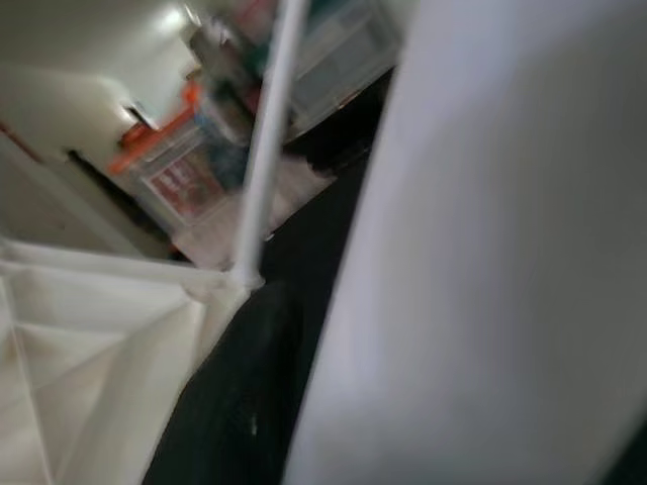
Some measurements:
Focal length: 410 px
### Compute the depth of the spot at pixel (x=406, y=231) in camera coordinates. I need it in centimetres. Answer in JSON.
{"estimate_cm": 9.9}

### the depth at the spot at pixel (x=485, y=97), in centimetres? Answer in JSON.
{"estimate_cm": 9.7}

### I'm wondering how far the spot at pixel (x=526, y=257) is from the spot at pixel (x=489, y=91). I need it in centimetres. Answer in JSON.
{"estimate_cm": 3.9}

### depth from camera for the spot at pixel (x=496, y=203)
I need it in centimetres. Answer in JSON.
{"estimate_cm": 9.2}

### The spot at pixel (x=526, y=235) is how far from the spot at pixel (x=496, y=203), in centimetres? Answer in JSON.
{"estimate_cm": 0.9}

